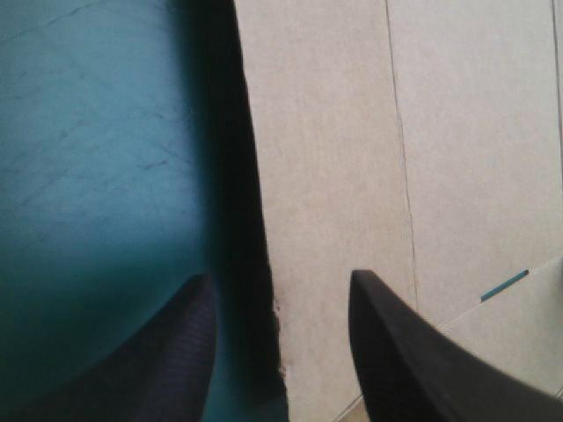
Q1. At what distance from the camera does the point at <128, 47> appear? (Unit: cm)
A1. It's about 13.2 centimetres away.

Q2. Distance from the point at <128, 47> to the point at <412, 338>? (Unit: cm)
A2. I get 11.2 centimetres.

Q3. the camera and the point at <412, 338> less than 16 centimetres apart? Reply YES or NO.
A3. YES

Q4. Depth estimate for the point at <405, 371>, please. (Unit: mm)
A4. Estimated at 73 millimetres.

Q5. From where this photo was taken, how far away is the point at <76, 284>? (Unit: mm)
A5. 122 millimetres, roughly.

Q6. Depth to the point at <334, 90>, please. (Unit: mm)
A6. I'd say 174 millimetres.

